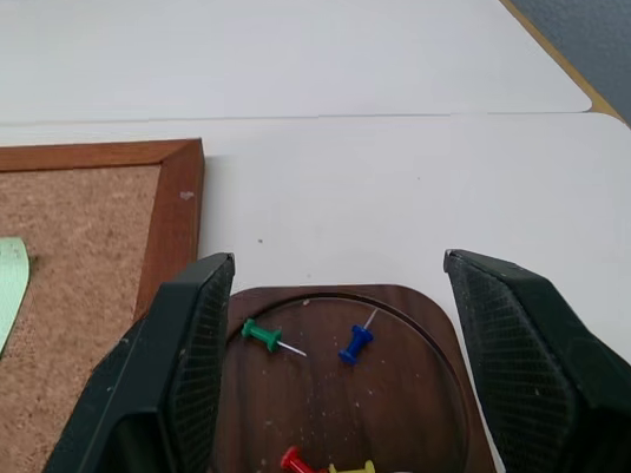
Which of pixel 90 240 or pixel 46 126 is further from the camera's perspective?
pixel 46 126

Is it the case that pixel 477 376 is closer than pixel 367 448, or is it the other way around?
pixel 477 376

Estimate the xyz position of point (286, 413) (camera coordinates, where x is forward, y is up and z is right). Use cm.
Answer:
(14.7, -5.6, -0.9)

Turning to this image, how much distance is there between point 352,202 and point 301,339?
8.4 centimetres

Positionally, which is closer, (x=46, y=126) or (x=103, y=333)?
(x=103, y=333)

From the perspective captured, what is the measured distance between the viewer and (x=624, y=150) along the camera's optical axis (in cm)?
26.6

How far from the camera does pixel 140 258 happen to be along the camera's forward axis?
181mm

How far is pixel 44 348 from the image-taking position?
0.15m

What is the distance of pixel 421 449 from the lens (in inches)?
5.61

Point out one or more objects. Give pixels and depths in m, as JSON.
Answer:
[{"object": "small dark tray", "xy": [353, 395], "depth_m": 0.153}]

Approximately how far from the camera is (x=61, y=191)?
0.668 feet

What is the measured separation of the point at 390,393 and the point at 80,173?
0.17m

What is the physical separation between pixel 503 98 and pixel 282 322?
0.724 ft

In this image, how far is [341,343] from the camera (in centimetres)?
16.5

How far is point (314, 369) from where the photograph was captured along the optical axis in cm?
15.8

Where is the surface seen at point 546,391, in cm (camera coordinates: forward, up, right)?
(6.6, -2.1, 3.2)

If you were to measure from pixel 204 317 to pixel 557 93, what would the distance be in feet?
1.02

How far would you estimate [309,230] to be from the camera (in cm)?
21.1
